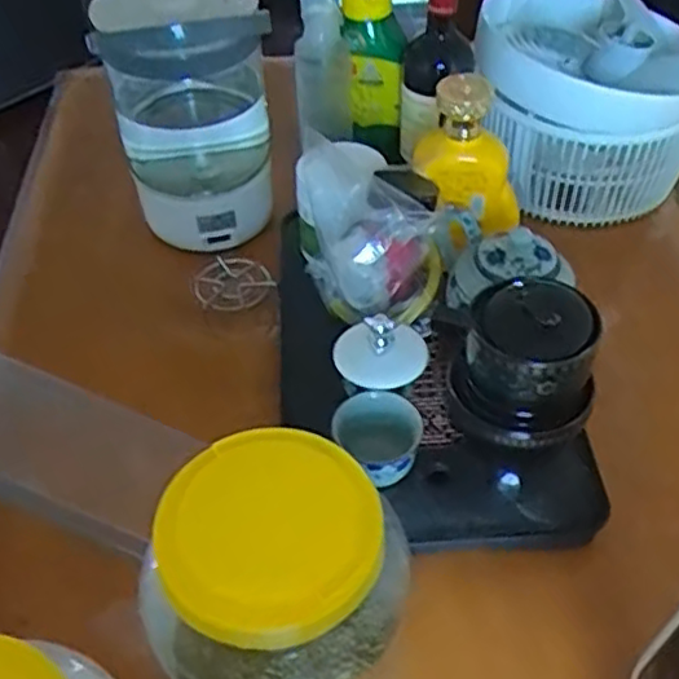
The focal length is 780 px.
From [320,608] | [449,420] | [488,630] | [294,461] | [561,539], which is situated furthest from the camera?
[449,420]

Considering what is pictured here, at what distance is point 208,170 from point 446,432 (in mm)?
428

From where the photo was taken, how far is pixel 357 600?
0.40 metres

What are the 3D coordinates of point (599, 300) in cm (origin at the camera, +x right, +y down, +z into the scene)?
(32.1, -4.8, 95.4)

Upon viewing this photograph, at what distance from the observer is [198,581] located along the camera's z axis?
0.39m

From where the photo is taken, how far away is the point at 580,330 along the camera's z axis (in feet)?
1.72

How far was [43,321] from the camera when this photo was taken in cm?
99.6

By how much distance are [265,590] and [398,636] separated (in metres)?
0.19

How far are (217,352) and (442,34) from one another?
499 mm

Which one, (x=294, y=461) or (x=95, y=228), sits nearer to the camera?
(x=294, y=461)

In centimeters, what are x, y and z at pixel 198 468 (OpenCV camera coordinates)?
(-7.8, 7.1, 43.1)

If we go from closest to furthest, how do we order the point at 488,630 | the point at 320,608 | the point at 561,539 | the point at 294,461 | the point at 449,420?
the point at 320,608
the point at 294,461
the point at 488,630
the point at 561,539
the point at 449,420

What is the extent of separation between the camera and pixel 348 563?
1.285 ft

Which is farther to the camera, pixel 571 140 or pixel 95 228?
pixel 95 228

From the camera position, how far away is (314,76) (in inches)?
34.87

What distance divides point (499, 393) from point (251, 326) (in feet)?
1.15

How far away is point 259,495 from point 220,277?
44.8 centimetres

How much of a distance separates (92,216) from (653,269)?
672 millimetres

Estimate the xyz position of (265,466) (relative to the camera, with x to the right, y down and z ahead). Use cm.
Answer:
(-4.0, 6.9, 42.6)

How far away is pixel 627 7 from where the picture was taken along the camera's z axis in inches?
34.73

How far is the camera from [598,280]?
0.94 metres

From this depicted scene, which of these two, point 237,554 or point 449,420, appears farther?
point 449,420

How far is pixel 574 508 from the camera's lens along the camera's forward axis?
0.63 metres
